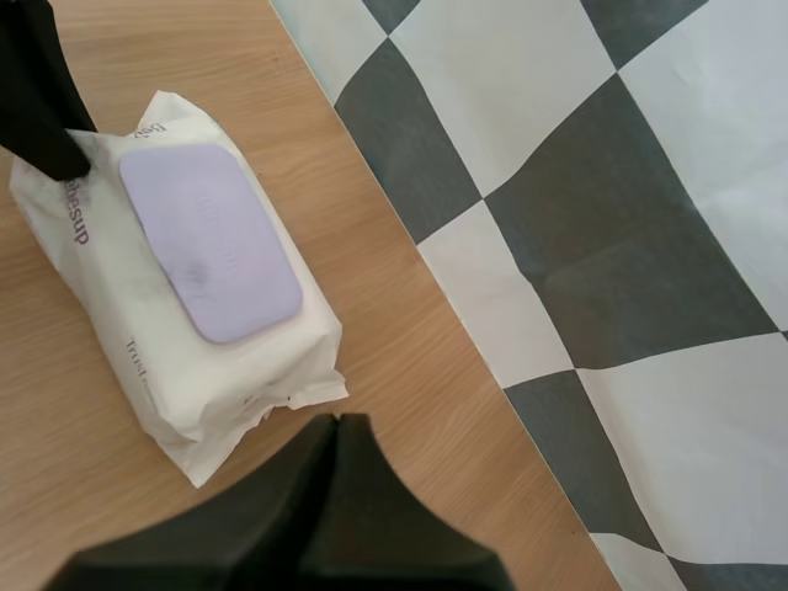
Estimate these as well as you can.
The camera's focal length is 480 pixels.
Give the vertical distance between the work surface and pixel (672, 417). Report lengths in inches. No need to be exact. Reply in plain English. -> Relative to the work surface, the height of pixel (672, 417) is 6 inches.
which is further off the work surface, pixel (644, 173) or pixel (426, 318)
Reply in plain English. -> The one that's higher is pixel (644, 173).
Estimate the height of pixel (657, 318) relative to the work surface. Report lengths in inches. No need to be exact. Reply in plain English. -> Pixel (657, 318) is 7 inches above the work surface.
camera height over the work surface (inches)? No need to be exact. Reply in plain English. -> The lens's height over the work surface is 13 inches.
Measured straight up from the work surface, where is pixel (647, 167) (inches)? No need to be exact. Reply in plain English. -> Relative to the work surface, the height of pixel (647, 167) is 9 inches.
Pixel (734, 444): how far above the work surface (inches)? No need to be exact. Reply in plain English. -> Measured up from the work surface, pixel (734, 444) is at 7 inches.
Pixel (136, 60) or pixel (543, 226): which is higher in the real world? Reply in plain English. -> The one that's higher is pixel (543, 226).
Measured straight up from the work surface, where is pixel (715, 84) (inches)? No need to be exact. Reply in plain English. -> Measured up from the work surface, pixel (715, 84) is at 11 inches.
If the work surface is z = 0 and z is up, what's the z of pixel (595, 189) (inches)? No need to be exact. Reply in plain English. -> Measured up from the work surface, pixel (595, 189) is at 7 inches.
